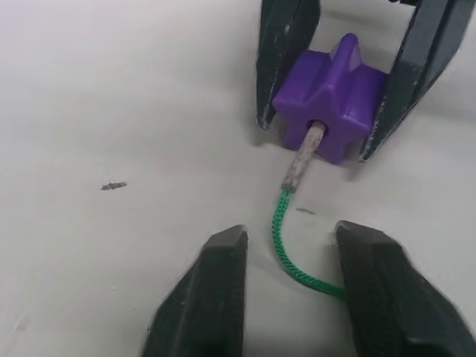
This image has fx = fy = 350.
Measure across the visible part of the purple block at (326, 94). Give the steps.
Real size ≈ 3.2 cm
Edge pixels: (288, 72), (373, 122)
Size in pixels = √((373 - 288)² + (122 - 72)²) = 99 px
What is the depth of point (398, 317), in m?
0.062
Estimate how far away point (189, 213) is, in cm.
10.5
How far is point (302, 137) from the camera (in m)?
0.113
